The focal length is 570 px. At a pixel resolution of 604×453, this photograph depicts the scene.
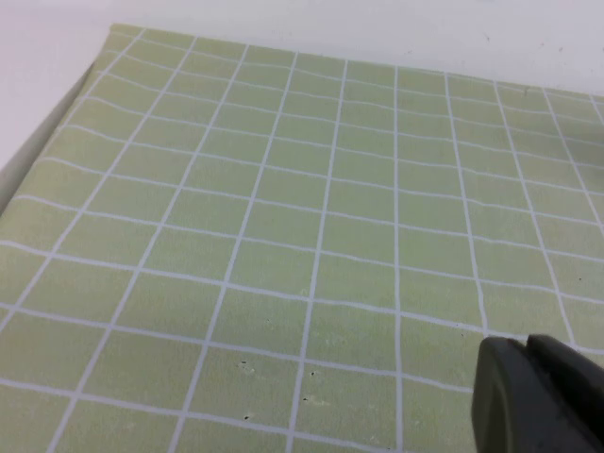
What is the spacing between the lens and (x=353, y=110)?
0.487 m

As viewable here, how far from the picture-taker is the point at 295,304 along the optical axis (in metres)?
0.314

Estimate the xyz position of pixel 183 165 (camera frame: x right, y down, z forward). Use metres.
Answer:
(-0.080, -0.048, 0.399)

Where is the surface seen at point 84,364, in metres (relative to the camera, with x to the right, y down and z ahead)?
(-0.101, 0.062, 0.271)

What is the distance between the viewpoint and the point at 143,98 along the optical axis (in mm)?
460

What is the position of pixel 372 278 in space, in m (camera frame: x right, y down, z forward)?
(0.044, 0.026, 0.336)

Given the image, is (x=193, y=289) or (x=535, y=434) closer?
(x=535, y=434)

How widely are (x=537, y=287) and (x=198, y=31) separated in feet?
1.303

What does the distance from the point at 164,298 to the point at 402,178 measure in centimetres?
20.1

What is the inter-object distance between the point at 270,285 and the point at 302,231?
0.053 m

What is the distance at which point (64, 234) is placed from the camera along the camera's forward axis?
33.4 centimetres

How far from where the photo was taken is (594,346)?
31.6cm

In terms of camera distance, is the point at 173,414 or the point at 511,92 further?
the point at 511,92

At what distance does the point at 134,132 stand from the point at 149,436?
245 mm

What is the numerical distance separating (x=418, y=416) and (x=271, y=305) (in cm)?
9.5

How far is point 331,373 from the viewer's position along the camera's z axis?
283 mm

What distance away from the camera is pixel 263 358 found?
285 mm

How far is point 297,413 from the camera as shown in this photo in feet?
0.867

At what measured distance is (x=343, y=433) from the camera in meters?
0.259

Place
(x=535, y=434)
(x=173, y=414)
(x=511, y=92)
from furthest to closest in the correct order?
(x=511, y=92)
(x=173, y=414)
(x=535, y=434)

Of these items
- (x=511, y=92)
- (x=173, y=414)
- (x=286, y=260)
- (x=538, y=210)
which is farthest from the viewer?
(x=511, y=92)

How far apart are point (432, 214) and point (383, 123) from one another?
119mm
